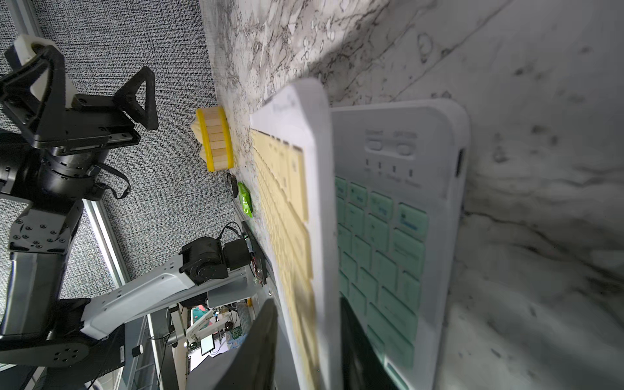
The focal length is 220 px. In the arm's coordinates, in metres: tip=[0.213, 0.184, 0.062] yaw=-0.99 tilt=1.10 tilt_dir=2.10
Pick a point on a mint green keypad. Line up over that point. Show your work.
Mint green keypad: pixel (382, 226)
Going straight down, the gripper lands at: (391, 274)
Error right in the image ≈ -0.010 m
Error up in the image ≈ 0.021 m
Image right, in the arm's axes = (cos(yaw), sin(yaw)) = (cos(-0.99), sin(-0.99)) = (0.549, -0.836)
Image up, in the arm's axes = (-sin(yaw), cos(yaw)) = (0.836, 0.549)
Move = error right · image right + error up · image up = -0.010 · (0.549, -0.836) + 0.021 · (0.836, 0.549) = (0.012, 0.020) m
Target = tip + move = (0.213, 0.184) + (0.012, 0.020) = (0.225, 0.204) m
Length of the move = √(0.012² + 0.020²) = 0.023 m
Lined up already (within 0.02 m)? 0.023 ≥ 0.02, so no
